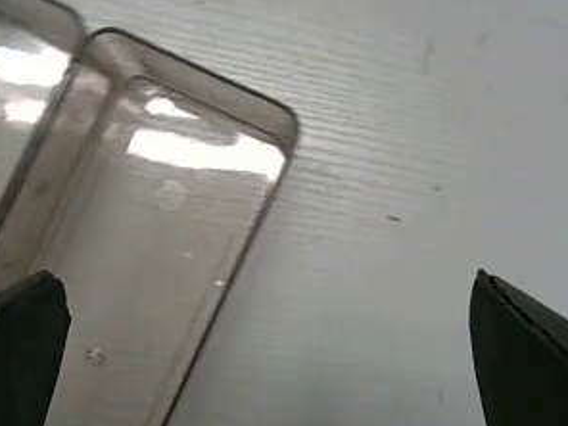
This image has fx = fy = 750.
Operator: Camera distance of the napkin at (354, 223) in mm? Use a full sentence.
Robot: This photo doesn't show any napkin.
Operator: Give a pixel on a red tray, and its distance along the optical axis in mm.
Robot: I can't see the red tray here.
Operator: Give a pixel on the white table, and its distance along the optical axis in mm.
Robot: (547, 83), 312 millimetres
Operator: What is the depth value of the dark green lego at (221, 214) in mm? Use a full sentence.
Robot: There isn't a dark green lego in this view.
